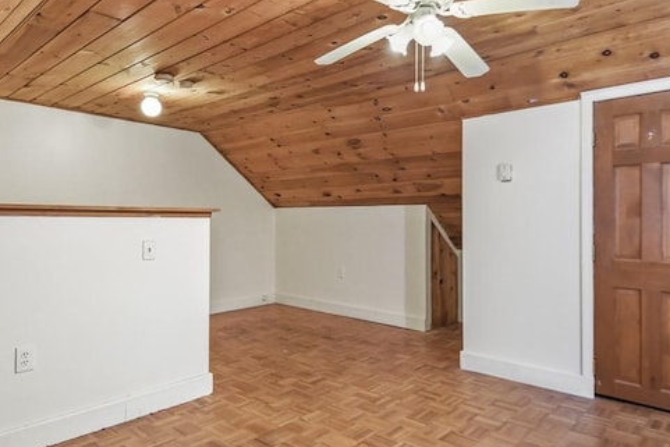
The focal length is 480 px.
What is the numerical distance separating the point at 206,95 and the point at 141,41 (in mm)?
1162

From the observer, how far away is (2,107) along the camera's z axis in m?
3.92

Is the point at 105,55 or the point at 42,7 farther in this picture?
the point at 105,55

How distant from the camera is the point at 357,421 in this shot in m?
2.63

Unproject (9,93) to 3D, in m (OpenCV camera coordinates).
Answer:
(-2.48, -0.99, 3.75)

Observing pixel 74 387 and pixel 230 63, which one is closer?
pixel 74 387

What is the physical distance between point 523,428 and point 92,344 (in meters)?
2.29

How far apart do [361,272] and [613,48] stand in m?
3.29

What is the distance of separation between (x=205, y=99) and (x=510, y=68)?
7.60 feet

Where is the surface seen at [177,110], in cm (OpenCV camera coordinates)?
(-137, -99, 427)

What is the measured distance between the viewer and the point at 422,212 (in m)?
4.64

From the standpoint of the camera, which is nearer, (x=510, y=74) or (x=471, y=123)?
(x=510, y=74)

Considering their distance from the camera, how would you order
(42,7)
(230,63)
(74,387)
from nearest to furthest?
(42,7) < (74,387) < (230,63)

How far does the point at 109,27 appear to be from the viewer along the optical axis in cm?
236

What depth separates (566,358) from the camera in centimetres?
301

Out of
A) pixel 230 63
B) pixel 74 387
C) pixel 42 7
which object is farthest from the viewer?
pixel 230 63

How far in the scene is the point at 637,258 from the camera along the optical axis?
2.75m

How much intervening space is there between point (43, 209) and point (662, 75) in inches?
128

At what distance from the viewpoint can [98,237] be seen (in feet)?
8.48

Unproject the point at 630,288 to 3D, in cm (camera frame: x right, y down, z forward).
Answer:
(172, 38, 278)

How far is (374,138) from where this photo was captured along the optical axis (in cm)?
396

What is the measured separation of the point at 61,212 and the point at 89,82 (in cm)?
138

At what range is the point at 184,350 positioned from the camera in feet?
9.66
